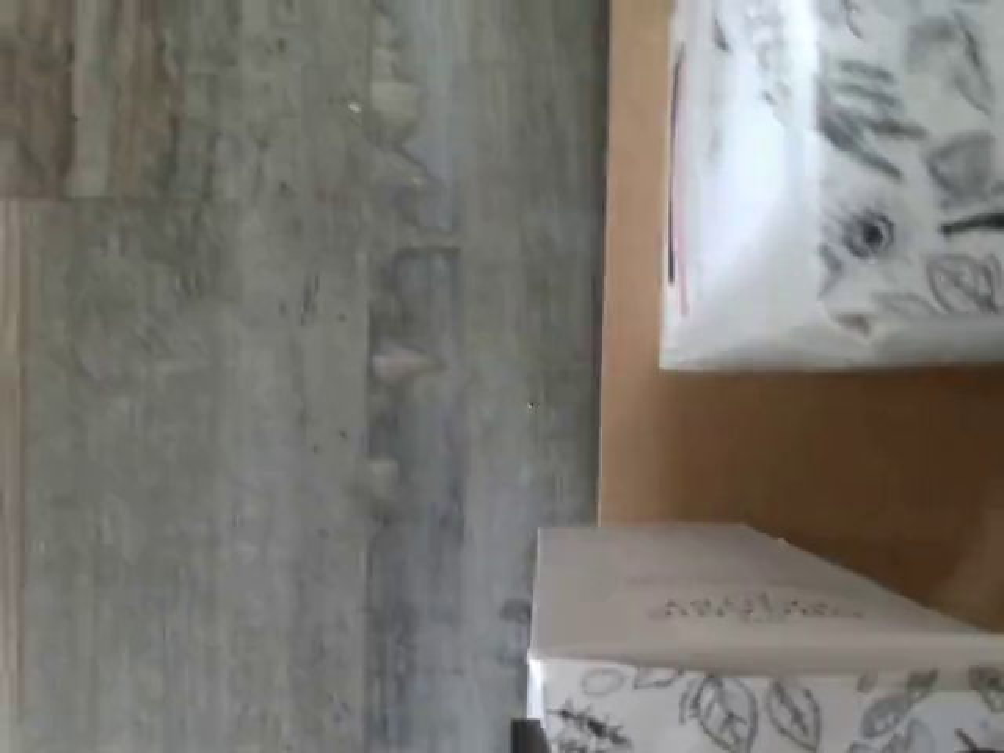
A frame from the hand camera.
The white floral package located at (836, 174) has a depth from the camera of 0.142 m.
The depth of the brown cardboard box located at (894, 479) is 0.322 m.
